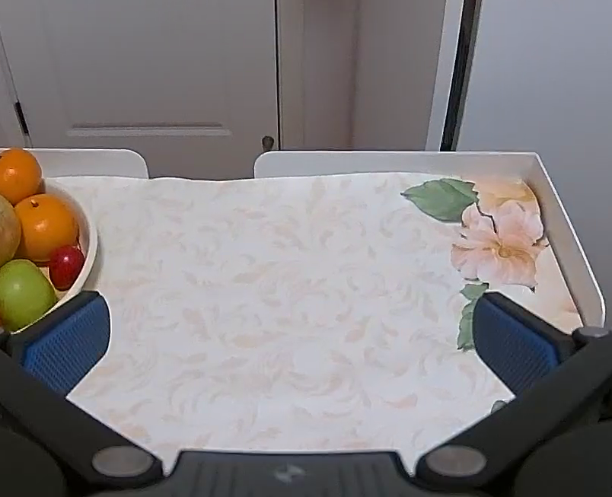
Prompt: What's the camera's distance to the spot at (365, 379)? I need it in m. Number only.
Response: 0.39

Prompt: What's the camera's distance to the spot at (266, 37)? I need it in m. Number only.
Response: 1.33

Prompt: What's the camera's distance to the spot at (312, 101)? I need it in m. Number only.
Response: 1.47

Prompt: What's the camera's distance to the spot at (176, 134)? I need it in m. Number only.
Response: 1.54

Prompt: What's the camera's distance to the spot at (422, 142)? I need it in m. Number only.
Response: 0.61

